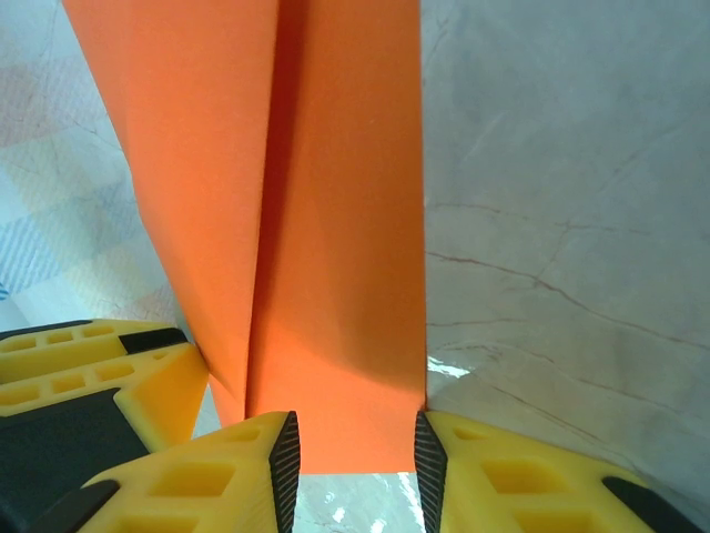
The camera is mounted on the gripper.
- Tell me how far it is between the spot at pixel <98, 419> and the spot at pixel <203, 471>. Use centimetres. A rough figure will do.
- 6 cm or so.
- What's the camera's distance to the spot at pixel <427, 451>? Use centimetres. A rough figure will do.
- 8 cm from the camera.
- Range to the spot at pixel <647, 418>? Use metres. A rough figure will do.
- Its depth is about 0.06 m.
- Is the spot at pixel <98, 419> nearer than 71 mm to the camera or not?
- no
